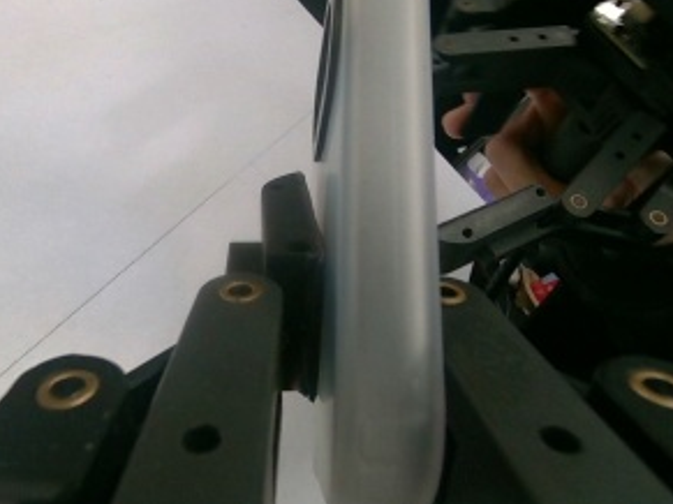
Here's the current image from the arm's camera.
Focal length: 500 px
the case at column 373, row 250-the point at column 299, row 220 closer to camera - the case at column 373, row 250
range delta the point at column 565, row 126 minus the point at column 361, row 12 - 12.7 centimeters
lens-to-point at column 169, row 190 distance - 27.2 centimeters
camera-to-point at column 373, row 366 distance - 6.6 centimeters
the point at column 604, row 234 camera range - 17.0 centimeters
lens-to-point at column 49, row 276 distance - 20.2 centimeters
